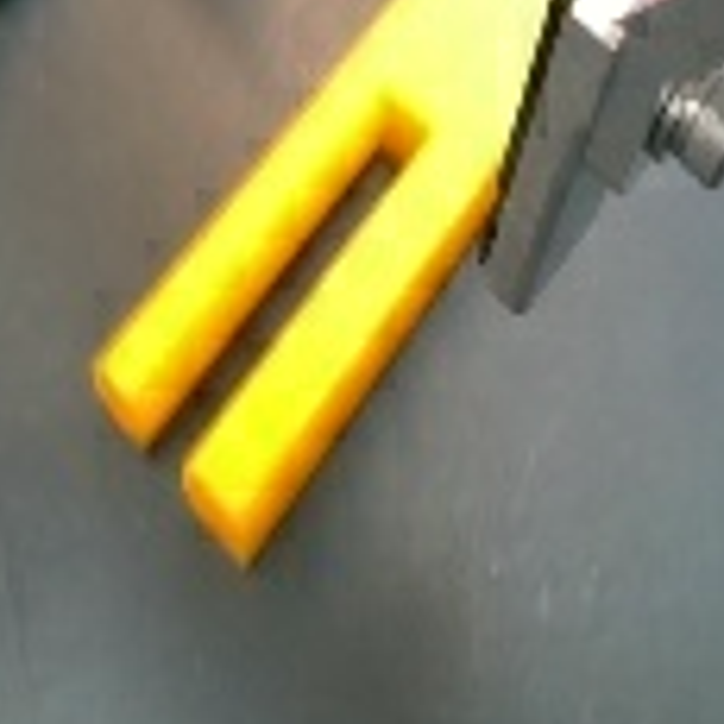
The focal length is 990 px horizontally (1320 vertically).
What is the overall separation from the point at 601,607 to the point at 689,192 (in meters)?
0.075

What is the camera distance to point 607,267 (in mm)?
213

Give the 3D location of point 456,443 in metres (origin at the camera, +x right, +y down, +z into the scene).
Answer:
(0.018, 0.011, 0.196)

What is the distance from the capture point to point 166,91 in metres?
0.224

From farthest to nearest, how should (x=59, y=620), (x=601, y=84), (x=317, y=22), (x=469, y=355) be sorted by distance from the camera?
(x=317, y=22) → (x=469, y=355) → (x=59, y=620) → (x=601, y=84)

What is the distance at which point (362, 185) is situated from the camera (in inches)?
8.49

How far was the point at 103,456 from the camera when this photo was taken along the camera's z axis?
189 millimetres

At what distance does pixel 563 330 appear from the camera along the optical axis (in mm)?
207

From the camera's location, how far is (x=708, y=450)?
0.199m

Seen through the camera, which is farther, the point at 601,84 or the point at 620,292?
the point at 620,292

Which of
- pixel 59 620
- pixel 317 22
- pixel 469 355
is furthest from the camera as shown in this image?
pixel 317 22

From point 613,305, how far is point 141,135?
105 millimetres

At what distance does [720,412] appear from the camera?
0.202 m

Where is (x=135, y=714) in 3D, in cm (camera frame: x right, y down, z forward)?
(-3.9, 4.5, 17.2)

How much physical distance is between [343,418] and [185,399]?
31 millimetres

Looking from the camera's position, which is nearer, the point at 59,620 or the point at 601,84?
the point at 601,84

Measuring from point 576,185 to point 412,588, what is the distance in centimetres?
8.1

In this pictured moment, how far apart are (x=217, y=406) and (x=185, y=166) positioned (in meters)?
0.046

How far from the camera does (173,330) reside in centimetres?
18.4

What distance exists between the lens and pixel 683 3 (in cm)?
10.0

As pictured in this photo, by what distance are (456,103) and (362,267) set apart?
0.038 metres

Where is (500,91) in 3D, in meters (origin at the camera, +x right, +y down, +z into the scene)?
(0.029, -0.043, 0.210)

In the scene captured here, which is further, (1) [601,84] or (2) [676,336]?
(2) [676,336]
